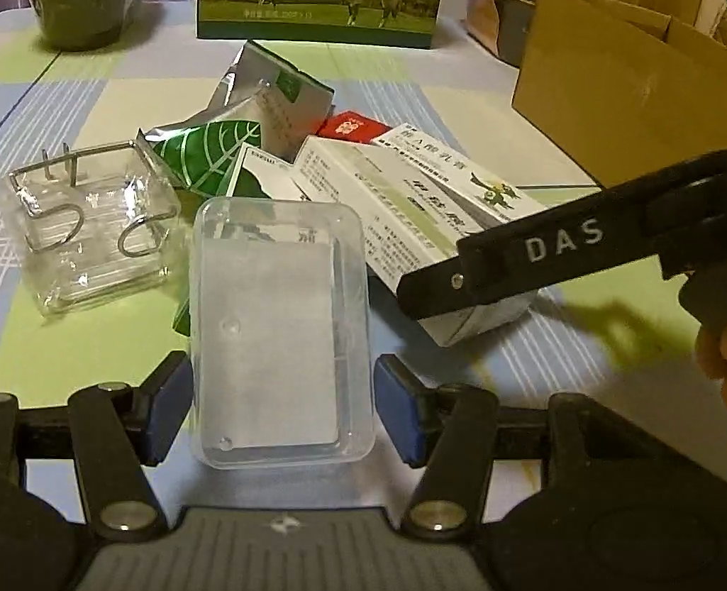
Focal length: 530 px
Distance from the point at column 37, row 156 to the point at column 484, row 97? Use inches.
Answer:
16.0 inches
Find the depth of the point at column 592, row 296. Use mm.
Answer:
It's roughly 295 millimetres from the lens.
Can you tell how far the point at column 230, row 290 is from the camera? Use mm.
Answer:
Estimated at 154 millimetres.
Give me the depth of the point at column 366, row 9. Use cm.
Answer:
52.2 centimetres.
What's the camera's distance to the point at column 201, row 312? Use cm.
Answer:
15.0 centimetres, roughly.
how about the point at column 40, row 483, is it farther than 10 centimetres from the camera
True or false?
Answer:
True.
